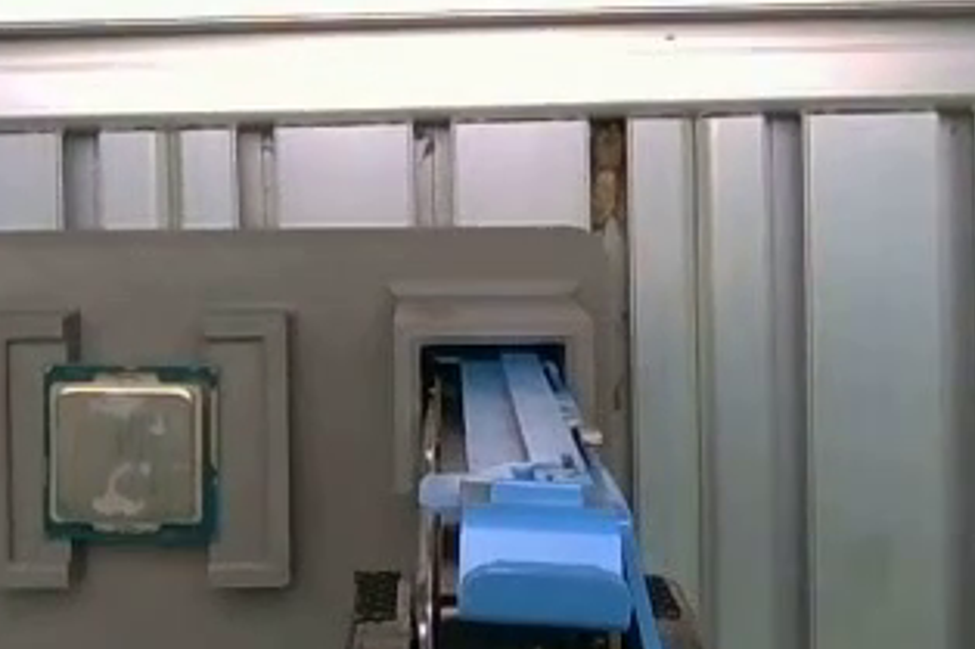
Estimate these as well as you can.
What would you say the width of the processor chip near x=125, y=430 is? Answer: about 0.035 m
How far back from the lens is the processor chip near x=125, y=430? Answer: about 0.259 m
